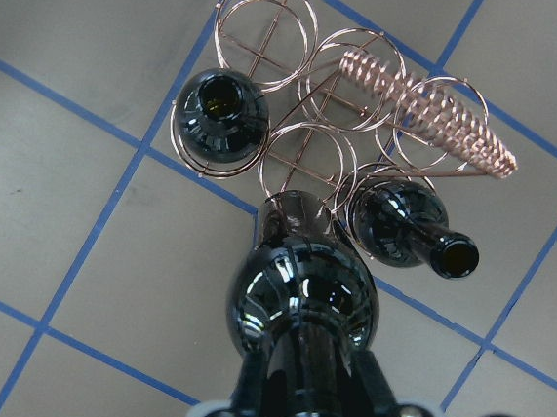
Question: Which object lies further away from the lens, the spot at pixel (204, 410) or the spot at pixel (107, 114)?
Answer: spot at pixel (107, 114)

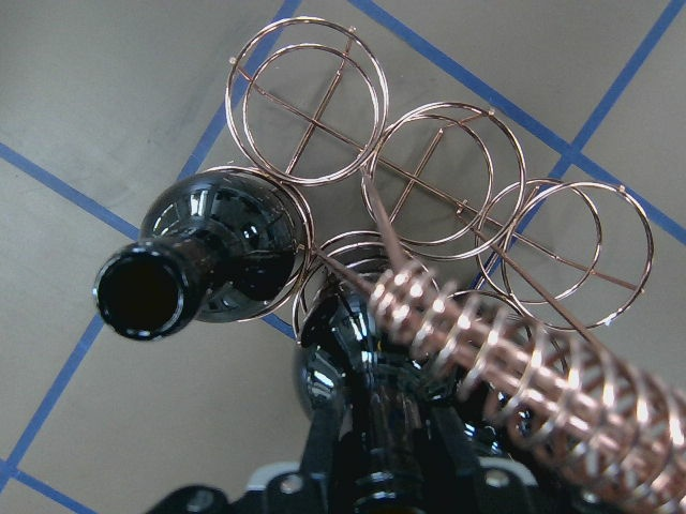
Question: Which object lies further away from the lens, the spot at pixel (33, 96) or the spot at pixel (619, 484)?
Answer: spot at pixel (33, 96)

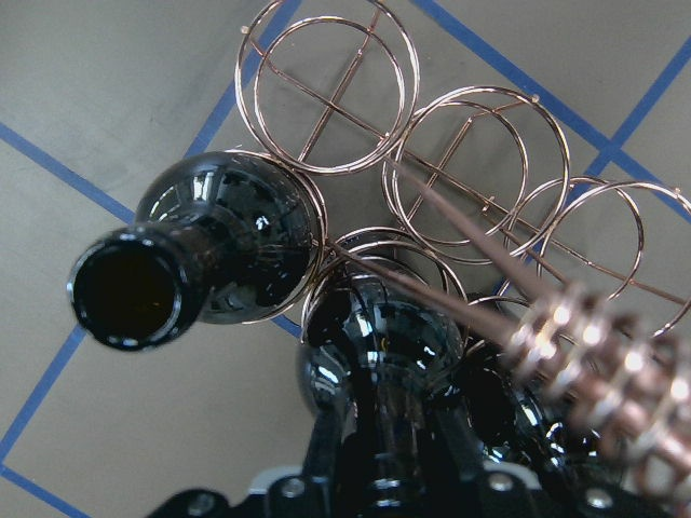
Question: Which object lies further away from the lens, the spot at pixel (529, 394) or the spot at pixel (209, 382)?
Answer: spot at pixel (209, 382)

